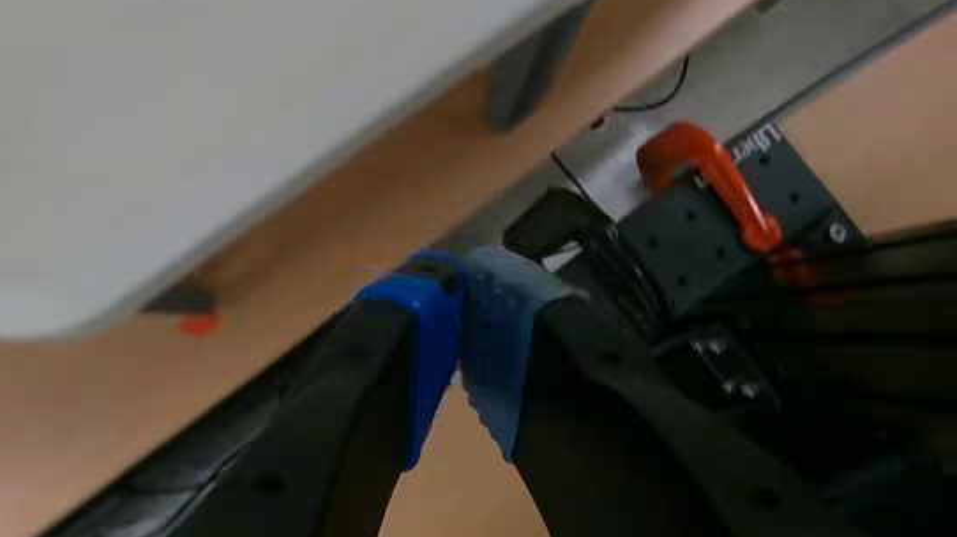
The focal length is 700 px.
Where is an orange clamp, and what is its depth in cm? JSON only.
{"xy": [701, 165], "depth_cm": 43.8}
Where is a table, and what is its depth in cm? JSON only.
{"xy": [182, 32], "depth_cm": 25.0}
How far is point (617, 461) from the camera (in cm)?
8.4
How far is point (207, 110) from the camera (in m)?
0.247
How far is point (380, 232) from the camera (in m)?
0.468
